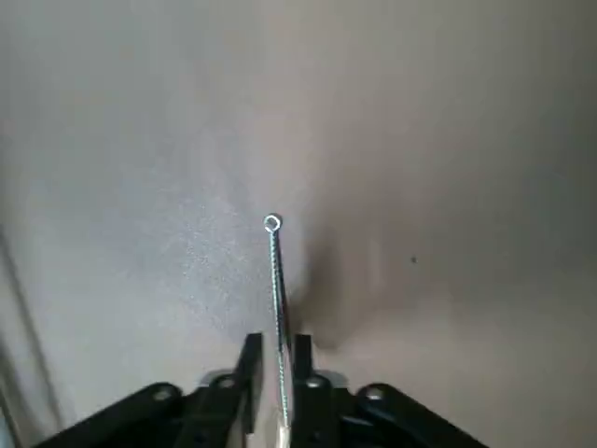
How much space is there between your fingertips and the test tube brush at pixel (272, 271)? I need it in centimetres.
3.5
